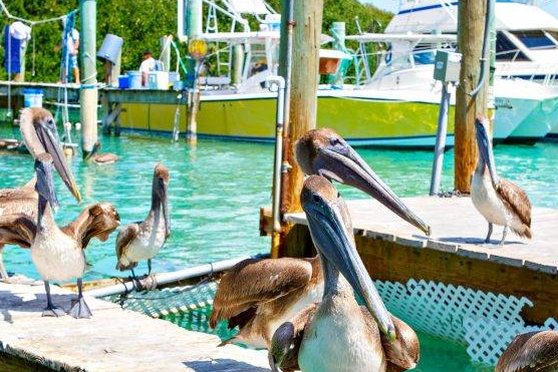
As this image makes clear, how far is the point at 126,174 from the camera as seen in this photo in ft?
67.4

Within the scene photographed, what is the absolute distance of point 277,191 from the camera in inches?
332

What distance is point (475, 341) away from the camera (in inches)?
304

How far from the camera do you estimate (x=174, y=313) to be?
847 cm

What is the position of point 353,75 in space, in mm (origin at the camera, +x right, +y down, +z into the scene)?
(2614, -3854, 36335)

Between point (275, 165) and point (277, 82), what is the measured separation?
27.3 inches

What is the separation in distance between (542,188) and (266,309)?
52.0 feet

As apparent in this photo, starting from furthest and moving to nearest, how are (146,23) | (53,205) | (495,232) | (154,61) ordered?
(146,23), (154,61), (495,232), (53,205)

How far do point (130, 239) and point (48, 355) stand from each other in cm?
299

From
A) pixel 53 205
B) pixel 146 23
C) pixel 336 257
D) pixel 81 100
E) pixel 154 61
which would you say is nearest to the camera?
pixel 336 257

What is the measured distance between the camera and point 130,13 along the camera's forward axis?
138ft

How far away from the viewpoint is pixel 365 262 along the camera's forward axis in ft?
27.9

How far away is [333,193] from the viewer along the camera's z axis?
368 cm

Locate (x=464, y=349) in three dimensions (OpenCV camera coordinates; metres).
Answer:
(1.44, 1.28, 7.98)

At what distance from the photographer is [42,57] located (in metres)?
39.0

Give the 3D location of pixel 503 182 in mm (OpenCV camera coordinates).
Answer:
(1660, -25, 7599)

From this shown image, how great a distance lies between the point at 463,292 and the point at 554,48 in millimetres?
24962

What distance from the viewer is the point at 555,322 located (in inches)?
277

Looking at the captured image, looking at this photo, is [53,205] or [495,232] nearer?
[53,205]

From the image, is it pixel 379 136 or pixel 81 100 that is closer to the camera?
pixel 81 100

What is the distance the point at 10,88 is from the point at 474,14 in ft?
72.3

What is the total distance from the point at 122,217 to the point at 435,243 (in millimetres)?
7808
